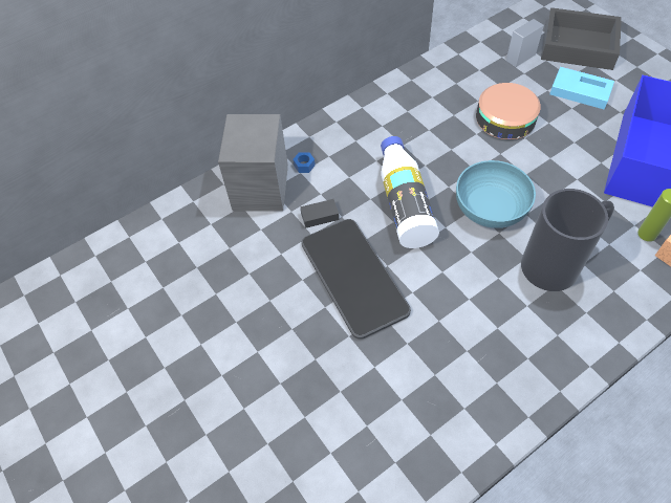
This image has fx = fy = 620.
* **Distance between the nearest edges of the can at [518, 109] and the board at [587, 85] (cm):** 4
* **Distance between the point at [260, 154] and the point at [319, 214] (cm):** 11
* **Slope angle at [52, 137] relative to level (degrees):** 90
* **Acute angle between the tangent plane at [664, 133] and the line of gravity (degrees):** 90
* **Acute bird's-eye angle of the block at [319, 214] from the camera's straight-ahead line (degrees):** 78
